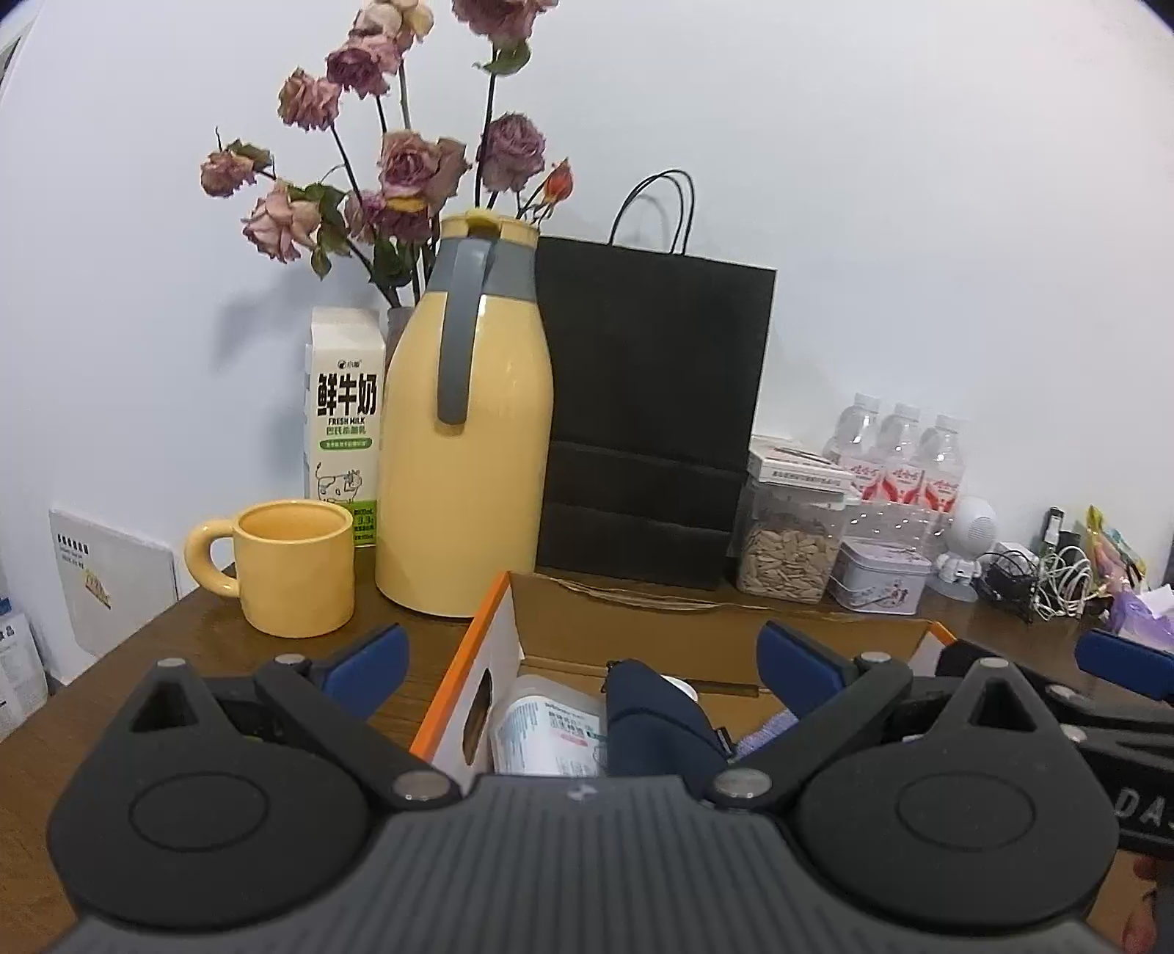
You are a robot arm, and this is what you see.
**Question:** Who is nearer to the camera, the dark blue pouch or the milk carton? Use a full sentence.
**Answer:** The dark blue pouch and the milk carton differ in depth, and the closer of them is the dark blue pouch.

**Question:** quick check: the black paper bag or the yellow mug closer to cam? Use a full sentence.
**Answer:** Between the black paper bag and the yellow mug, the lens is nearest to the yellow mug.

**Question:** Which sits closer to the camera, the yellow thermos jug or the small tin, in this frame? Use a full sentence.
**Answer:** For the yellow thermos jug versus the small tin, closer to the camera is the yellow thermos jug.

**Question:** In the actual world, the yellow thermos jug @ (467, 440) is how far from the white labelled container @ (547, 738) (cm)? A rough figure will do. Use a full sentence.
**Answer:** The yellow thermos jug and the white labelled container are 23 centimetres apart.

